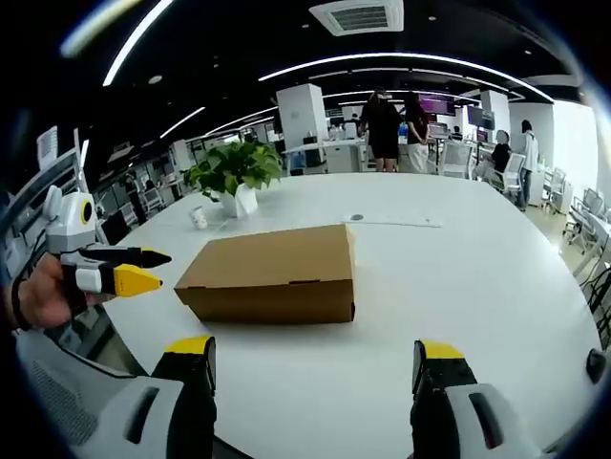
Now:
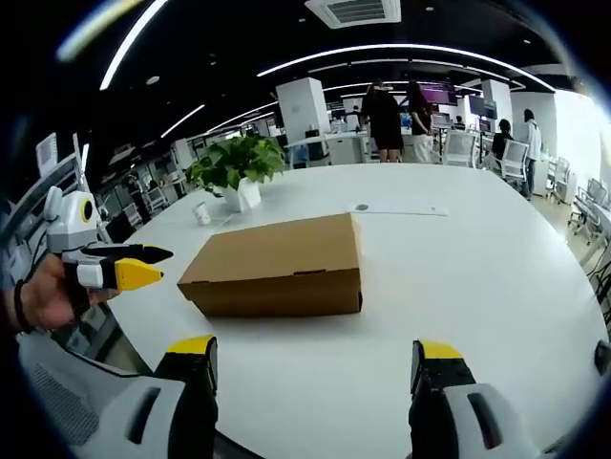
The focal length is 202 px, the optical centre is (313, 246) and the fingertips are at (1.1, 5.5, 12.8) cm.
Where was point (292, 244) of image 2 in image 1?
[288, 253]
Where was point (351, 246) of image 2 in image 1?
[345, 256]
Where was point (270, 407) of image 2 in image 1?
[267, 410]
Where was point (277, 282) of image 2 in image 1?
[273, 290]
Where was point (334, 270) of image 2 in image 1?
[328, 280]
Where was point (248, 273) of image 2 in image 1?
[245, 280]
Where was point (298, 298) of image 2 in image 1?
[293, 306]
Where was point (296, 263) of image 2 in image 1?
[291, 272]
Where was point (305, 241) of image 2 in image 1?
[301, 250]
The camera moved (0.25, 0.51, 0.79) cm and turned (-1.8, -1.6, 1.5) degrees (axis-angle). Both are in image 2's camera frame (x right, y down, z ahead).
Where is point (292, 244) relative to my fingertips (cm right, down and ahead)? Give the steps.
In image 1: (288, 253)
Lens distortion: small
Corrected for the turn = (288, 253) rotated by (1.8, 1.6, -1.5) degrees = (294, 247)
Disparity in y = 247 - 244 = 3 px, too small to triangulate
Depth by eye ≈ 30.5 cm
Right of the camera = (x - centre x) · depth / focal length = (292 - 313) · 30.5 / 202 = -3.2 cm
Down from the camera = (y - centre y) · depth / focal length = (244 - 246) · 30.5 / 202 = -0.3 cm
From the fingertips = (right, down, depth) - fingertips = (-3.2, -0.3, 30.5) - (1.1, 5.5, 12.8) = (-4.3, -5.8, 17.7) cm
Between the fingers? no
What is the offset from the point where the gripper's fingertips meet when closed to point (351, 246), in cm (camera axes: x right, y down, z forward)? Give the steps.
In image 1: (345, 256)
Lens distortion: small
Corrected for the turn = (345, 256) rotated by (1.8, 1.6, -1.5) degrees = (351, 249)
Disparity in y = 249 - 246 = 3 px, too small to triangulate
Depth by eye ≈ 27.1 cm
Right of the camera = (x - centre x) · depth / focal length = (351 - 313) · 27.1 / 202 = 5.1 cm
Down from the camera = (y - centre y) · depth / focal length = (246 - 246) · 27.1 / 202 = 0.0 cm
From the fingertips = (right, down, depth) - fingertips = (5.1, 0.0, 27.1) - (1.1, 5.5, 12.8) = (4.0, -5.5, 14.3) cm
Between the fingers? no
